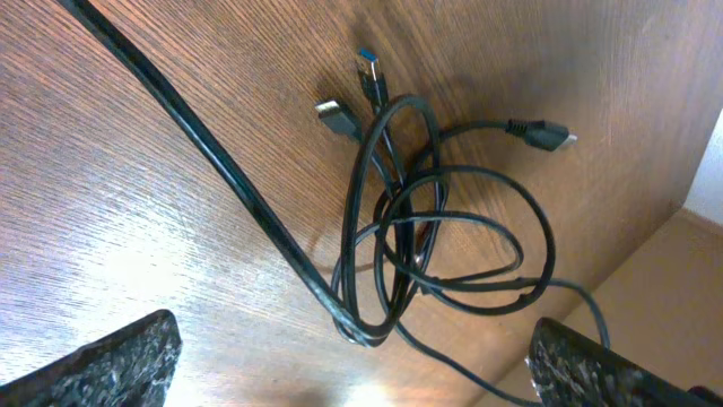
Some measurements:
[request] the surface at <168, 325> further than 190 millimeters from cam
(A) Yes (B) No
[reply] (B) No
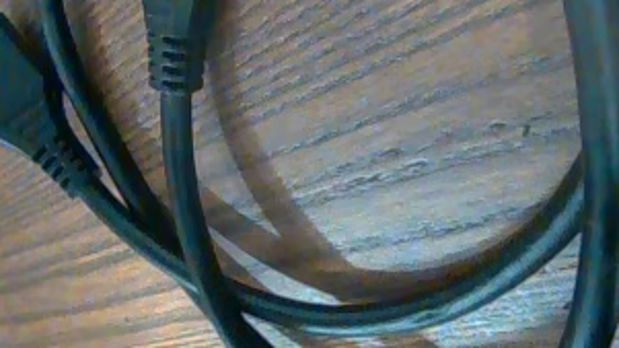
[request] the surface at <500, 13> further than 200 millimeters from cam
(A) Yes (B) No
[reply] (B) No
